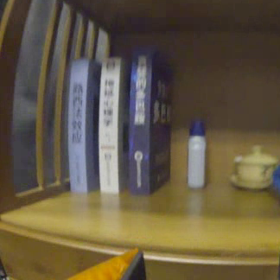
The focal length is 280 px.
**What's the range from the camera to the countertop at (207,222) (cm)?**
About 31.8 centimeters from the camera.

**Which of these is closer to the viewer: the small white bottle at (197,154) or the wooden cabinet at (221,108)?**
Going with the small white bottle.

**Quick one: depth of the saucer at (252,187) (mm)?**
The saucer at (252,187) sits about 463 millimeters away.

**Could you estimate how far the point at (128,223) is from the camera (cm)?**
Close to 32.4 centimeters.

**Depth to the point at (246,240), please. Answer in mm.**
254 millimeters or so.

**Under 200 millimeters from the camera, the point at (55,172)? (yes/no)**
no

